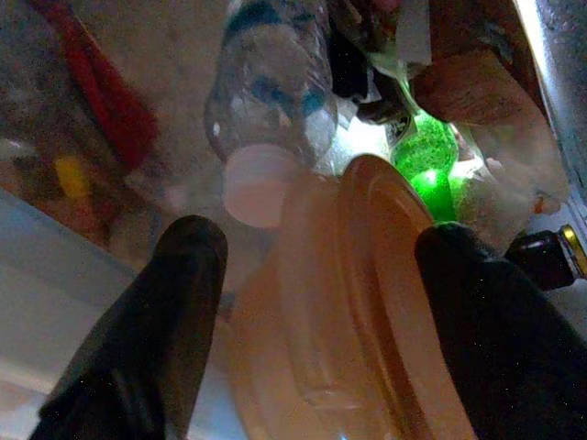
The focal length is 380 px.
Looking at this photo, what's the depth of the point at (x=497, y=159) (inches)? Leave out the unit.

15.4

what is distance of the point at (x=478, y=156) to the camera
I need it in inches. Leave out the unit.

15.8

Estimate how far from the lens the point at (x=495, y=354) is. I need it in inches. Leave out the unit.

2.6

